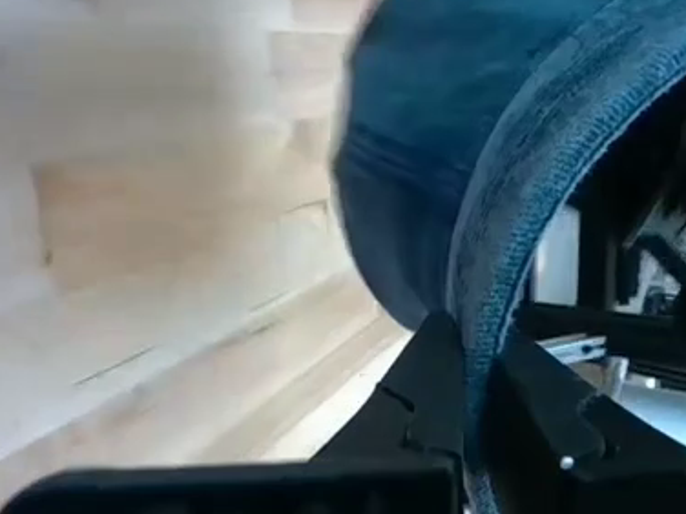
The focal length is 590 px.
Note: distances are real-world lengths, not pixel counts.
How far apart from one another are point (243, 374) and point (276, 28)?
0.164 metres

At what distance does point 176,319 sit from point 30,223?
7.0 cm

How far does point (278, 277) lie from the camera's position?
301mm

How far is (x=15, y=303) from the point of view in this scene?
198 mm

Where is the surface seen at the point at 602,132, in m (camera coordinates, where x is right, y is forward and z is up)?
(0.037, 0.080, 0.018)

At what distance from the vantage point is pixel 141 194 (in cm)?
23.2

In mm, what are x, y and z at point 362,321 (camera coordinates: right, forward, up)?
(13, 372, -40)

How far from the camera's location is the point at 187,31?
9.51 inches

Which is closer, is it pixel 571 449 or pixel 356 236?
pixel 571 449

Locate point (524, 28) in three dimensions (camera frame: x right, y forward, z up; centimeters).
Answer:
(3.7, 11.5, 4.7)

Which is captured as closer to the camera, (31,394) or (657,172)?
(657,172)

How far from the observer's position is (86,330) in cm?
21.9

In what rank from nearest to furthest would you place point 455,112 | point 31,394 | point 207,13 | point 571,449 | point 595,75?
point 571,449
point 595,75
point 455,112
point 31,394
point 207,13

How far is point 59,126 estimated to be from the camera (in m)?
0.203

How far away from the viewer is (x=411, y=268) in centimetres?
12.3

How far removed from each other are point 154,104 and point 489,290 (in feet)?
0.607

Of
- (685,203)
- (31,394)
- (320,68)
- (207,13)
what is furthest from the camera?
(320,68)

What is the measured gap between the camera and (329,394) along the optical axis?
34.7 cm

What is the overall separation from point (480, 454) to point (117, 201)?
0.575ft

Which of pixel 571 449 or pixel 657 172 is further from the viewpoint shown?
pixel 657 172

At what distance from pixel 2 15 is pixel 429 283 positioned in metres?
0.156

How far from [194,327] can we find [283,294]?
0.058 metres

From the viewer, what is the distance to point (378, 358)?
393mm
